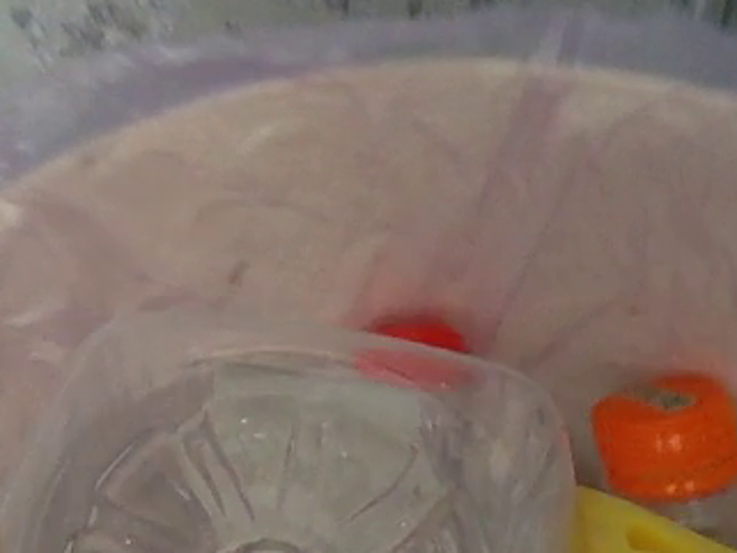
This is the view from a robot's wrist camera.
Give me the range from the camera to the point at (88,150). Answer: 7.3 in
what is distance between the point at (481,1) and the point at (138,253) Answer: 11.5 in
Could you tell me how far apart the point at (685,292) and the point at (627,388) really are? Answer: 1.2 in
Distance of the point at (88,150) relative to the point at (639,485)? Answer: 5.7 in
